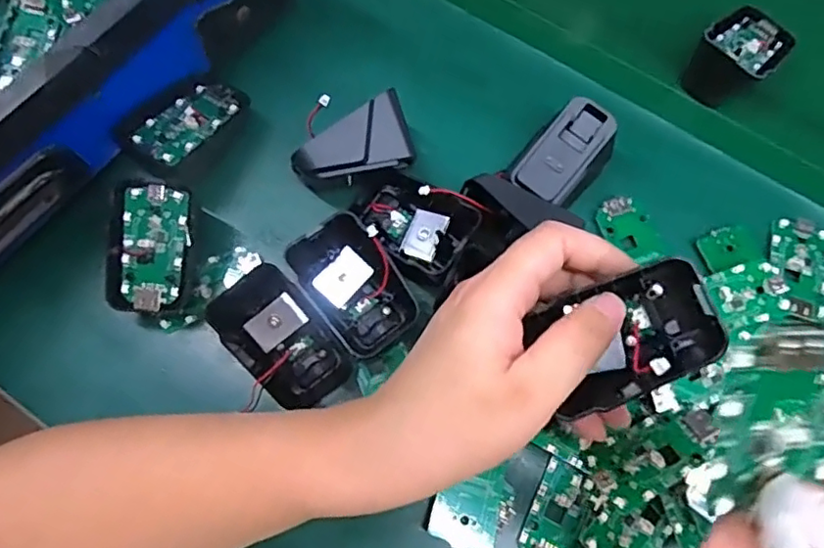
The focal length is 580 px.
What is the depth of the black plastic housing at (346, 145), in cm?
32.4
